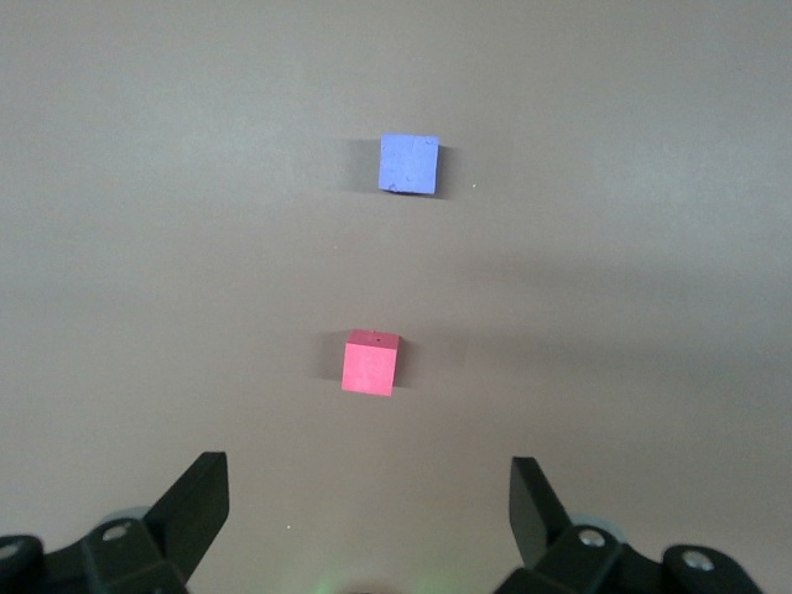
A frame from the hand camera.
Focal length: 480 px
[request] Does the red-pink cube located at (369,355) measure less than 3 in in width? Write 1 for yes and 0 for no.
[reply] 1
[request] For grasp planning: is the width of the blue-purple cube located at (408,157) less than 1 in? Write 1 for yes and 0 for no.
[reply] 0
[request] Using the red-pink cube located at (369,355) as the origin, is the blue-purple cube located at (408,157) up or down along the image's vertical axis?
[reply] Up.
